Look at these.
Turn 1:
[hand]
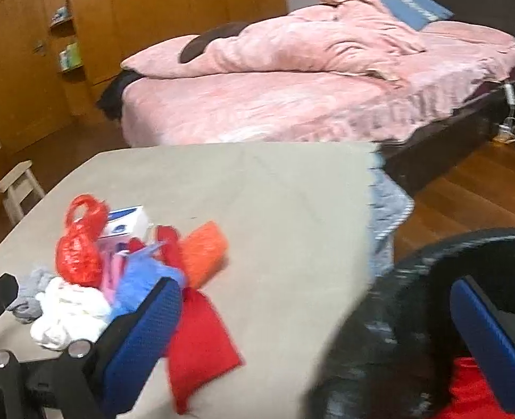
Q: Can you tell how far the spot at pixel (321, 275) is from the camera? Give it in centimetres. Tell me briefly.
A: The spot at pixel (321, 275) sits about 28.7 centimeters away.
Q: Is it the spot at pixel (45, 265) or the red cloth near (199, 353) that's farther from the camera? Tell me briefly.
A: The spot at pixel (45, 265), it's more distant.
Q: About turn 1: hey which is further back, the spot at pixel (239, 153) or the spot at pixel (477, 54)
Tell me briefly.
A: It would be the spot at pixel (477, 54).
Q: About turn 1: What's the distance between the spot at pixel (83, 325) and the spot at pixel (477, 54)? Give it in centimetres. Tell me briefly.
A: Around 166.7 centimeters, point to point.
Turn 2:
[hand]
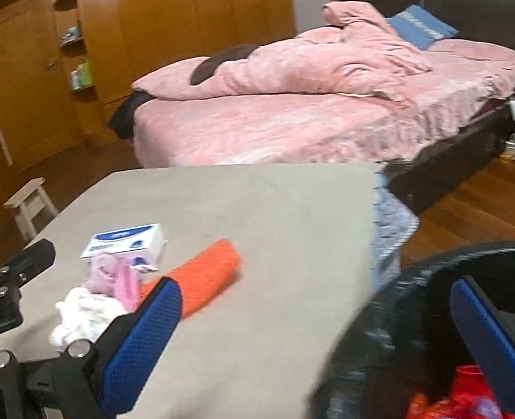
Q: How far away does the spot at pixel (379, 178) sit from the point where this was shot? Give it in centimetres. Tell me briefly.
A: 46.1 centimeters, roughly.
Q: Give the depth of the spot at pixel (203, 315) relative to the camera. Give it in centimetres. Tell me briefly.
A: The camera is 31.0 centimeters from the spot at pixel (203, 315).
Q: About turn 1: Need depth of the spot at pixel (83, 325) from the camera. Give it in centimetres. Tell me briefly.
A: Looks like 24.5 centimeters.
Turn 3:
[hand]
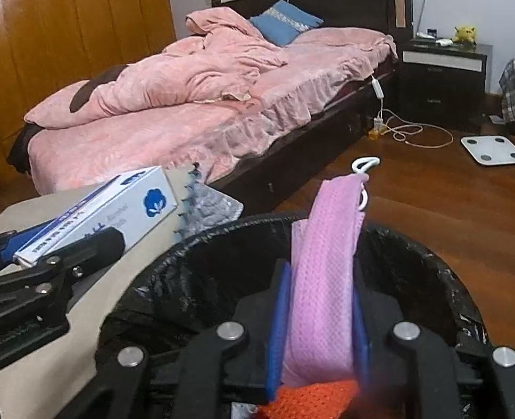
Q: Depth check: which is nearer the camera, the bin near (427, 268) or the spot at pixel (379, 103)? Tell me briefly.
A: The bin near (427, 268) is in front.
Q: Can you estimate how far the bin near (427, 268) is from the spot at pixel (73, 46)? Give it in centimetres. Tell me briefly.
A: Roughly 358.3 centimeters in a straight line.
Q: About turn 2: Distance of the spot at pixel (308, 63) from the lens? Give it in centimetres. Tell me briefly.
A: The depth is 105.9 centimeters.
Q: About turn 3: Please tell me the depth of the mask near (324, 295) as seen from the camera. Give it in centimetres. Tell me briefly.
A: 10.4 centimeters.
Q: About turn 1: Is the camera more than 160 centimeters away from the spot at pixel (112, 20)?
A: yes
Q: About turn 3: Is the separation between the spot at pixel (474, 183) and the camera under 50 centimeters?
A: no
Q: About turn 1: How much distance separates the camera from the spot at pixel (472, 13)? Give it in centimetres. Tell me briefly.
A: 148.7 centimeters.
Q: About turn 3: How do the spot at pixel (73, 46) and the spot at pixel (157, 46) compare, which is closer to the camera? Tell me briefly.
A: The nearer one is the spot at pixel (73, 46).
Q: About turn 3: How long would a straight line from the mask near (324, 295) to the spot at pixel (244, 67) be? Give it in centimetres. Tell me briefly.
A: Close to 131.1 centimeters.
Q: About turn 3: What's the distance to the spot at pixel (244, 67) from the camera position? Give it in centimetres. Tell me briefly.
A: About 126.1 centimeters.
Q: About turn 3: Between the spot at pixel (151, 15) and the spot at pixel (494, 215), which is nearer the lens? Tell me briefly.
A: I'd say the spot at pixel (494, 215).
